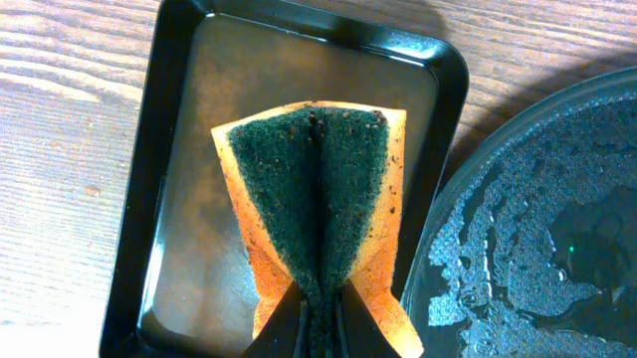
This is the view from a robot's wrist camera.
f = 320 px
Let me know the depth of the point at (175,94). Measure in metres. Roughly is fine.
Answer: 0.22 m.
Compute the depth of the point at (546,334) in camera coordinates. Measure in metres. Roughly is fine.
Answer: 0.24 m.
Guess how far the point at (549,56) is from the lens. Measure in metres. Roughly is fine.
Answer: 0.22 m.
